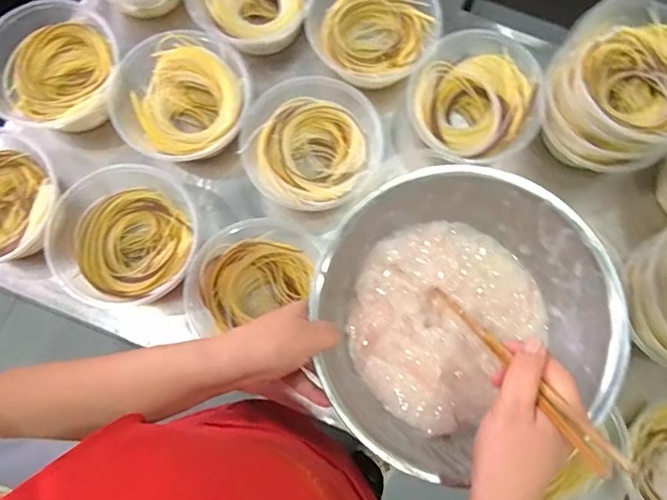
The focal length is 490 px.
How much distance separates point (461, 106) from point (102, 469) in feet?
1.90

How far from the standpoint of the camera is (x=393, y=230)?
51.6cm

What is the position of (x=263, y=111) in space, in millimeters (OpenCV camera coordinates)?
(-84, -170, 605)

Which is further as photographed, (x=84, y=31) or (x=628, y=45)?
(x=84, y=31)

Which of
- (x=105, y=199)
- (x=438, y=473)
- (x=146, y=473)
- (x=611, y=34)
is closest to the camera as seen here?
(x=146, y=473)

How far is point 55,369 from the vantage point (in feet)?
1.22

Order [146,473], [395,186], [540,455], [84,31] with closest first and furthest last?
[146,473]
[540,455]
[395,186]
[84,31]

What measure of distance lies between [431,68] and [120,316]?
49.6 centimetres

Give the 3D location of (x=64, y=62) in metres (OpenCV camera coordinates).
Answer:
(-0.355, -0.248, 0.665)

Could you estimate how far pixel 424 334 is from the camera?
0.49 metres

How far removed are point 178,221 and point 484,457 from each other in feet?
1.44

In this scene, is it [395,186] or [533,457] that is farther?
[395,186]

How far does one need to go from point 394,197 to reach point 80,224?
38.5 cm

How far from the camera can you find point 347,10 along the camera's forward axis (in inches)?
25.99

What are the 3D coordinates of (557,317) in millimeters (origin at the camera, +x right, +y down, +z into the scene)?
(229, 69, 492)

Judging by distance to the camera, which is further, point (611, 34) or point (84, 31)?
point (84, 31)

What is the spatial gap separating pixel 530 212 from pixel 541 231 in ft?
0.08

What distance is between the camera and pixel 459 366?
0.49 metres

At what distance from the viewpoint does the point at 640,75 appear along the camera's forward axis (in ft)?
1.73

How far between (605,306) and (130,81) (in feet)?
1.96

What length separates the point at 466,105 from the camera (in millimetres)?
650

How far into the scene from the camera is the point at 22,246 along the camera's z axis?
0.57 m

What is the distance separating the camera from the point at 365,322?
501 millimetres
